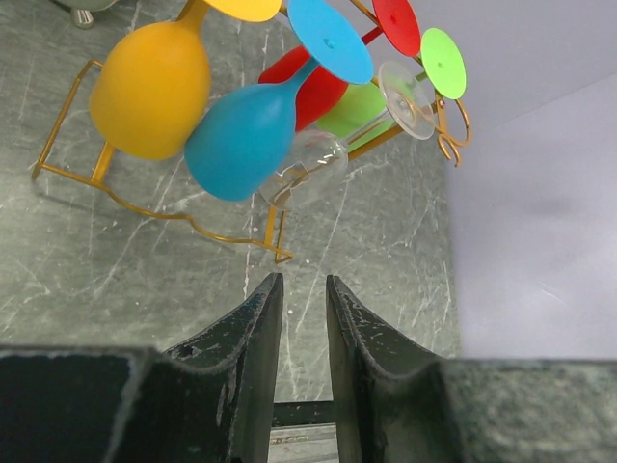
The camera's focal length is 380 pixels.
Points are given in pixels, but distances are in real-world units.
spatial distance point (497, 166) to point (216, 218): 30.8 in
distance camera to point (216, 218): 21.9 in
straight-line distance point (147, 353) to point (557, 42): 38.7 in
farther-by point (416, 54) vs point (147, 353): 12.4 in
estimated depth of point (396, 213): 33.8 in
